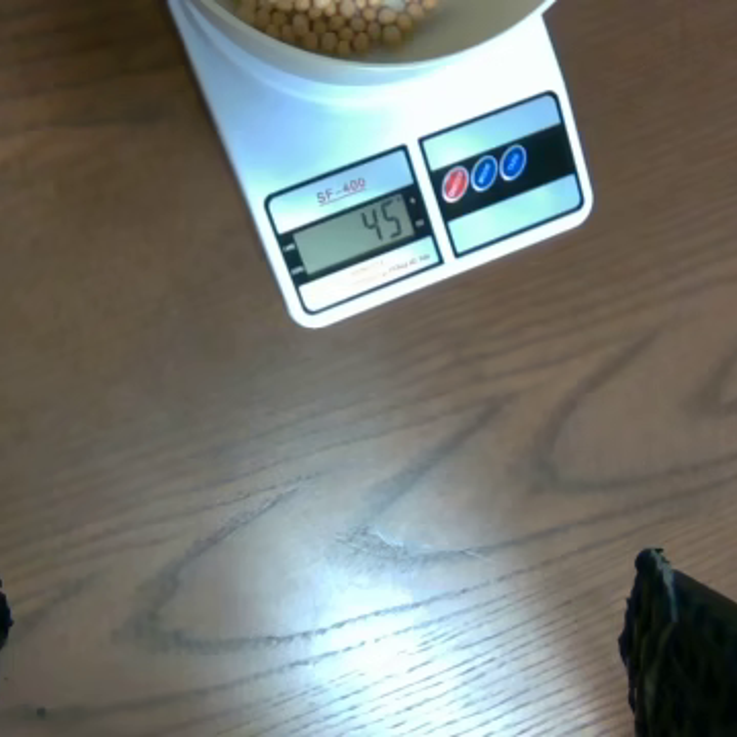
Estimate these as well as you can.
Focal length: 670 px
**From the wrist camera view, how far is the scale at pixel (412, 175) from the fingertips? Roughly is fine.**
It measures 9 inches.

